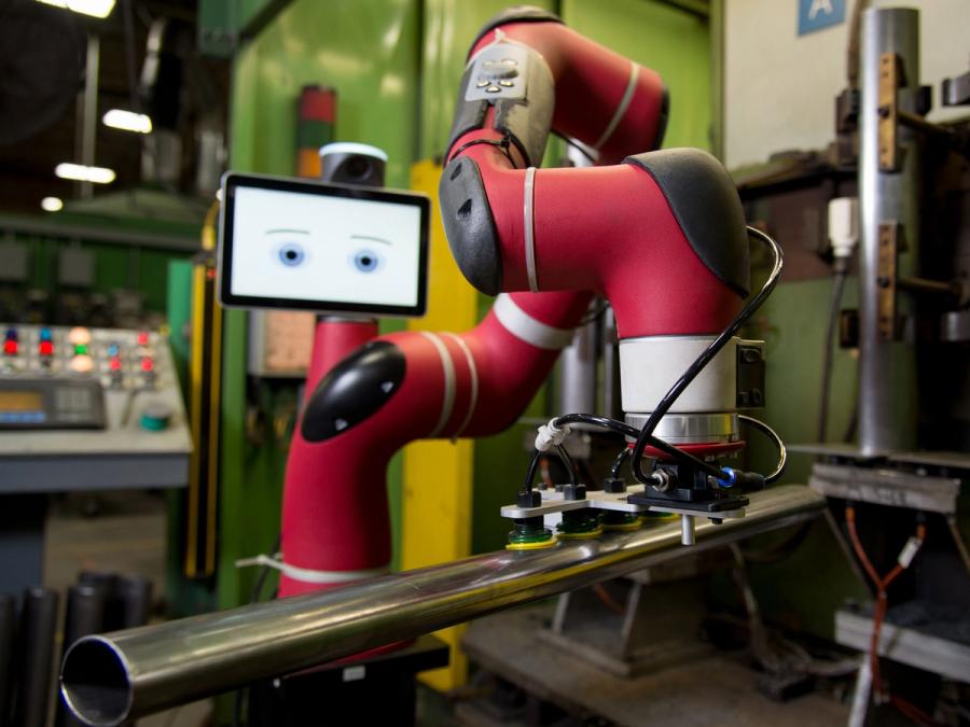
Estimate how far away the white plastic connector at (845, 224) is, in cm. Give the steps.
Edge pixels: (842, 196), (844, 258)
True size ≈ 12.7 cm
Size in pixels = √((844 − 842)² + (258 − 196)²) = 62 px
Focal length ≈ 720 px
Distance from the camera = focal length × true size ÷ size in pixels = 720 × 12.7 ÷ 62 = 147.5 cm
